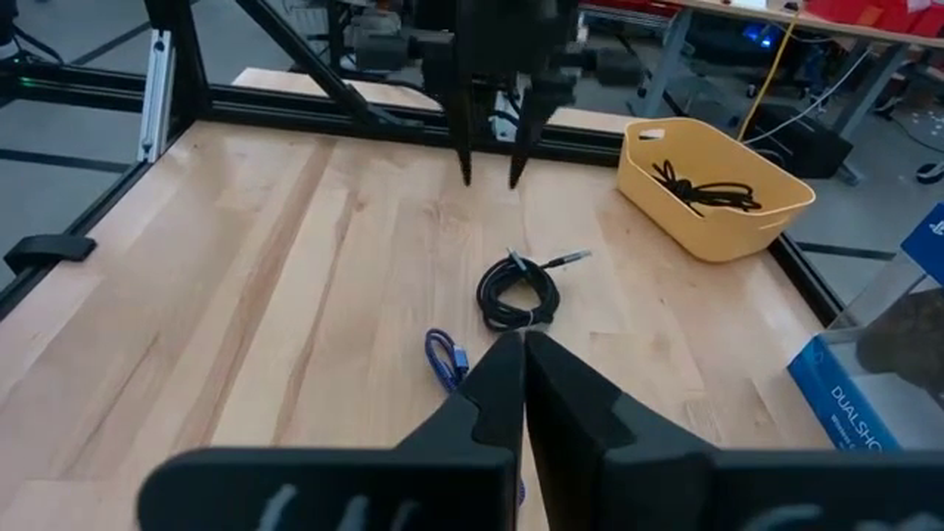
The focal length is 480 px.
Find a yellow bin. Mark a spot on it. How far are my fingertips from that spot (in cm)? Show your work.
Where the fingertips would meet: pixel (520, 347), depth ≈ 10.9 cm
Yellow bin: pixel (726, 235), depth ≈ 48.7 cm
Ahead = object depth − fingertip depth = 48.7 − 10.9 = 37.8 cm
Right of the fingertips ≈ 24.9 cm
Down from the fingertips ≈ -5.1 cm
Distance = √(ahead² + right² + down²) = √(37.8² + 24.9² + (-5.1)²) = 45.6 cm
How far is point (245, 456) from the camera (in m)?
0.034
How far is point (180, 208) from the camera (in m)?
0.467
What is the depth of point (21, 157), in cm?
182.6
